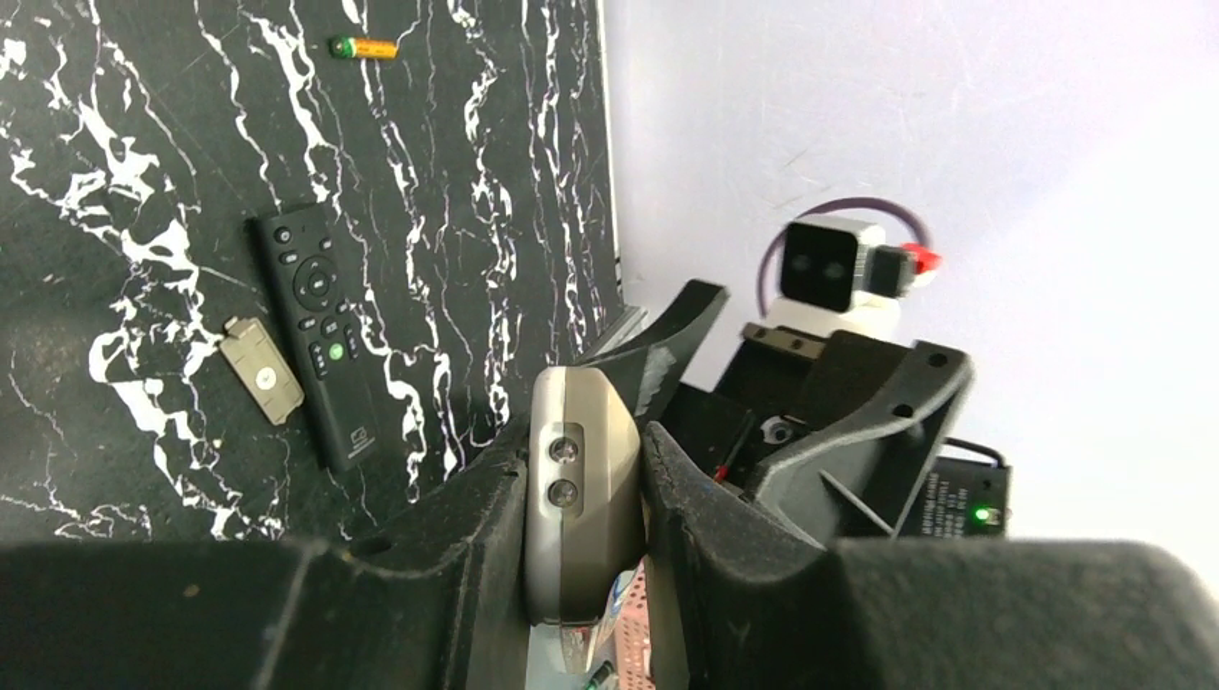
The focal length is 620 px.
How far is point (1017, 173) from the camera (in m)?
0.594
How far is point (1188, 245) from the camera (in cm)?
56.5
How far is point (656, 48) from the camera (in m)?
0.684
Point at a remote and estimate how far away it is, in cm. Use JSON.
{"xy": [302, 259], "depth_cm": 31.9}
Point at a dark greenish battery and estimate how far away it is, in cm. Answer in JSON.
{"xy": [348, 49], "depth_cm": 34.0}
